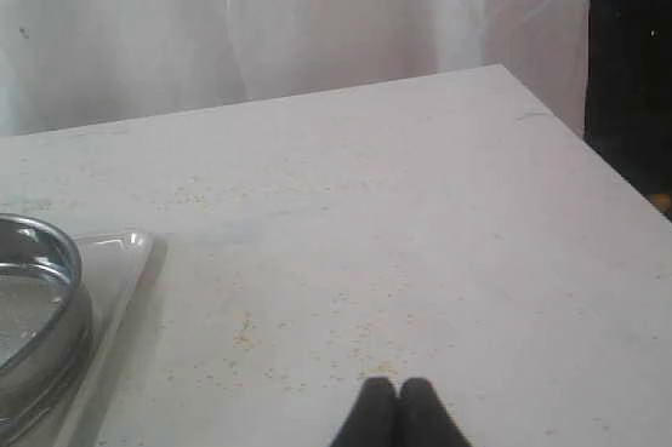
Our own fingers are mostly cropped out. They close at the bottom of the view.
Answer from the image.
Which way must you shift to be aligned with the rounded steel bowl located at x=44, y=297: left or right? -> left
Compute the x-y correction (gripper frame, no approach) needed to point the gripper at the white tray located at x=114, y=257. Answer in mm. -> 201 to the left, 77 down
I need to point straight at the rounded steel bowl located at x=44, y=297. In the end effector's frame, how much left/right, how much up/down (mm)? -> 226 to the left, 85 down
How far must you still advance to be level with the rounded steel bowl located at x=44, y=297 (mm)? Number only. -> 270
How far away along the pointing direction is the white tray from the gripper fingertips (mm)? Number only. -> 324
